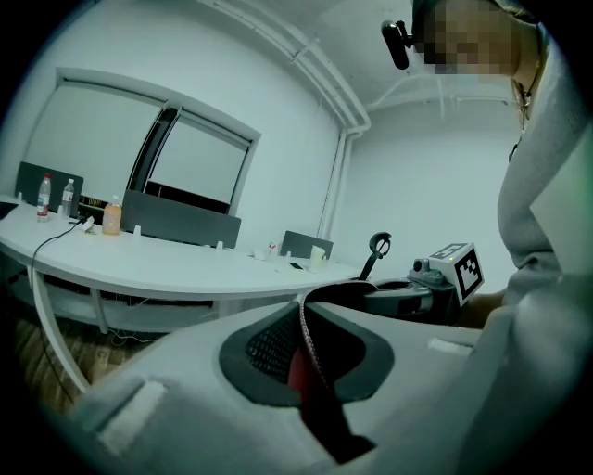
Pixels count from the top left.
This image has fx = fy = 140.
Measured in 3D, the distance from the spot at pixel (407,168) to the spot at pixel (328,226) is 1.27m.
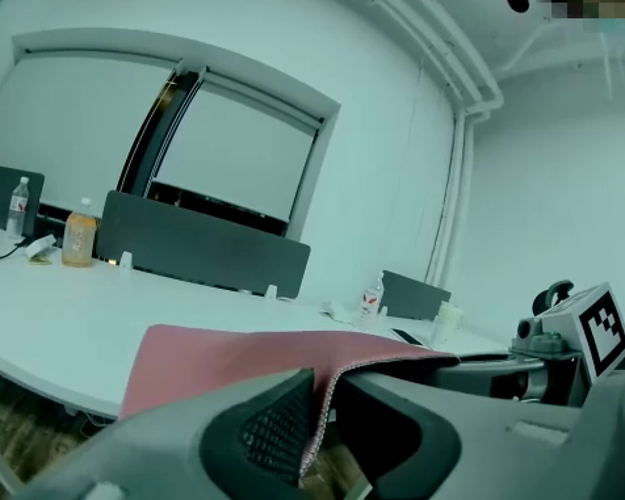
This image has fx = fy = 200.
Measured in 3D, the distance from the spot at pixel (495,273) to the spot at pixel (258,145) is 1.76m.
